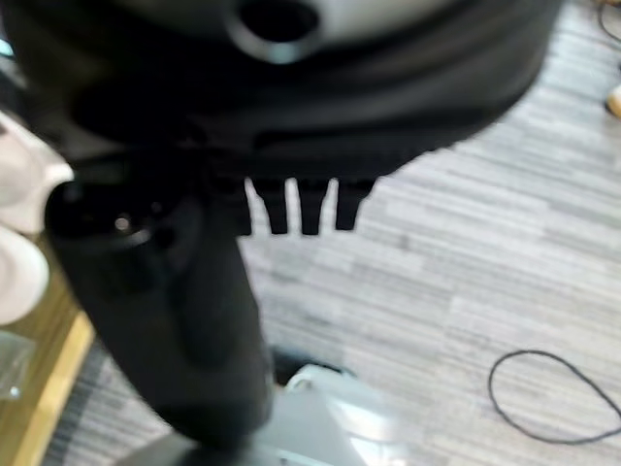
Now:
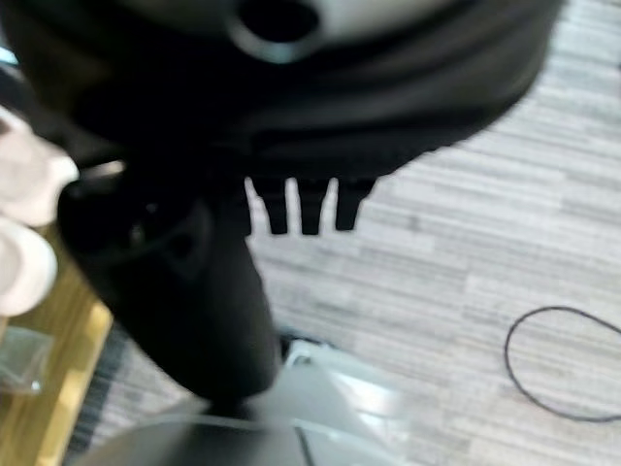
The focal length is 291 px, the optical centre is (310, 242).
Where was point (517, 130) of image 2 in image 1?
[505, 159]
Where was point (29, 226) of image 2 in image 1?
[21, 233]
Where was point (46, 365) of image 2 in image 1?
[26, 371]
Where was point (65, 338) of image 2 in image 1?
[47, 343]
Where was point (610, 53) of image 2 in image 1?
[596, 90]
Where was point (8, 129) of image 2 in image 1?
[5, 131]
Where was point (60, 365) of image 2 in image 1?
[41, 371]
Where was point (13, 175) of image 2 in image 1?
[8, 179]
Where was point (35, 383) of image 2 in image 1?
[14, 389]
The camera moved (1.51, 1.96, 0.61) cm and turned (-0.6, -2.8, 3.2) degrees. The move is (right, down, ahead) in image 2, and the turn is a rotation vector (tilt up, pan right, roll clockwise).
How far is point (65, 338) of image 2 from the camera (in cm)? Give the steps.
Match in image 1: (47, 343)
Lens distortion: small
Corrected for the turn = (47, 343) rotated by (0.6, 2.8, -3.2) degrees = (78, 349)
Shift in x = 78 - 65 = 13 px
Pixels from centre = 78 - 310 = -232 px
Depth = (focal length * move right - pixels from centre * move ahead) / shift = (291 * 1.51 - (-232) * 0.61) / 13 = (439.41 - (-141.52)) / 13 = 580.93 / 13 = 44.7 cm
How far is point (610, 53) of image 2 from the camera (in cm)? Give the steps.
Match in image 1: (596, 90)
Lens distortion: too large to triangulate
Estimated depth: about 62.6 cm
